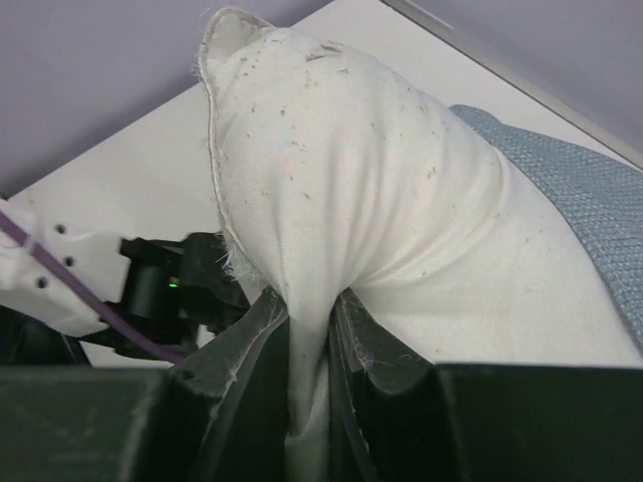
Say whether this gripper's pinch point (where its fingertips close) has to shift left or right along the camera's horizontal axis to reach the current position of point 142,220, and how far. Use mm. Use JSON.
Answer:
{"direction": "left", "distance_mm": 243}

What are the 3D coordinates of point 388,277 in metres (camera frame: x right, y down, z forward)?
(0.021, 0.011, 0.133)

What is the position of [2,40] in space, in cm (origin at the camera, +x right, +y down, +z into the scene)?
(-41.2, -25.9, 55.2)

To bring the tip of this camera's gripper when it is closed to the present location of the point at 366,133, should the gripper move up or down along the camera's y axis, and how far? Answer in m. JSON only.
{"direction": "up", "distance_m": 0.049}

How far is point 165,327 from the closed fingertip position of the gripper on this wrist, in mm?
172

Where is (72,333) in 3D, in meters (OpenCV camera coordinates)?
(-0.155, 0.058, 0.268)

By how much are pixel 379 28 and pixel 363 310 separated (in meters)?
0.727

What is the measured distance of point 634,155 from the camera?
1.934 ft

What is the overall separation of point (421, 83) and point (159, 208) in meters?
0.430

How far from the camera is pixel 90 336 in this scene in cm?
27.0

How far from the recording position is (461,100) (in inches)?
25.39

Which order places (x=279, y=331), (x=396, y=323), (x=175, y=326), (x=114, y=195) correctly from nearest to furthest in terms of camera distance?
(x=279, y=331) → (x=396, y=323) → (x=175, y=326) → (x=114, y=195)

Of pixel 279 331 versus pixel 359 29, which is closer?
pixel 279 331

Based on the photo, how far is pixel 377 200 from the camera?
4.89 inches

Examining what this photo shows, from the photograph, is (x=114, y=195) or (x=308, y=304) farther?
(x=114, y=195)

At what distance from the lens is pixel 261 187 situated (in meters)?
0.118

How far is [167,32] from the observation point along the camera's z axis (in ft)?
2.253

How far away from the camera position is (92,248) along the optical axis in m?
0.264

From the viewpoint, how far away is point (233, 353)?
8.5 centimetres

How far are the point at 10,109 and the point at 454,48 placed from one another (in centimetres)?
68.3

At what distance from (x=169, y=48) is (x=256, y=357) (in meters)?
0.753

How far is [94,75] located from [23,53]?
0.100 metres

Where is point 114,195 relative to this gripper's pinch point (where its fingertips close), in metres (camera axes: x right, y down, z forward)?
(-0.294, -0.084, 0.471)

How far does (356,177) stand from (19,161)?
0.759m

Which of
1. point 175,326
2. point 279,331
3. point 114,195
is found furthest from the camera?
point 114,195

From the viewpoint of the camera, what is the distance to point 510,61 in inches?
27.04

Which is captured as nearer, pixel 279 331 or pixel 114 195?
pixel 279 331
